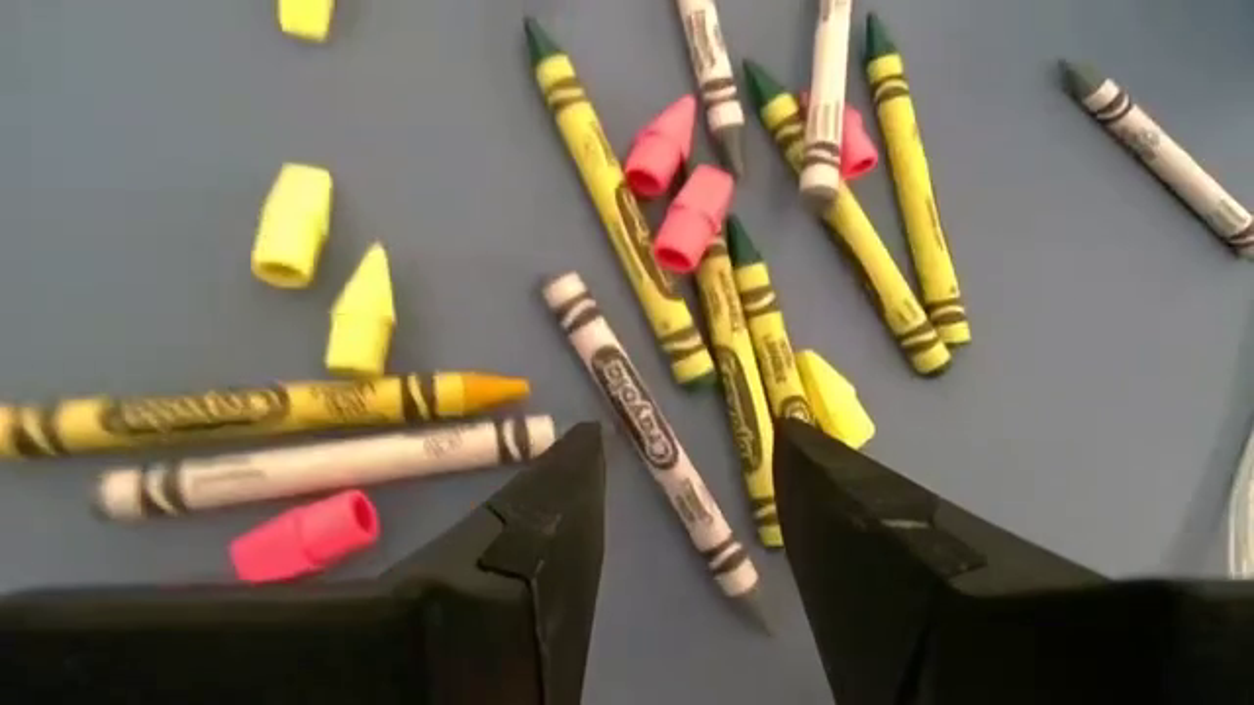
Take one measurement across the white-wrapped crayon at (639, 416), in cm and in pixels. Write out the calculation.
Physical size ≈ 8.9 cm
Opposite edges: (556, 278), (766, 626)
Size in the image = √((766 − 556)² + (626 − 278)²) = 406 px
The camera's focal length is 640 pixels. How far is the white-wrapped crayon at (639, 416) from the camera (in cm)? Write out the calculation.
Distance = focal length × physical size ÷ size in the image = 640 × 8.9 ÷ 406 = 14.0 cm
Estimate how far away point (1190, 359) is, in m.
0.191
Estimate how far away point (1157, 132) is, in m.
0.190
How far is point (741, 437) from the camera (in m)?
0.143
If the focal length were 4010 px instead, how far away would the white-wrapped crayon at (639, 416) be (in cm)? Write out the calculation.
Distance = focal length × physical size ÷ size in the image = 4010 × 8.9 ÷ 406 = 87.9 cm
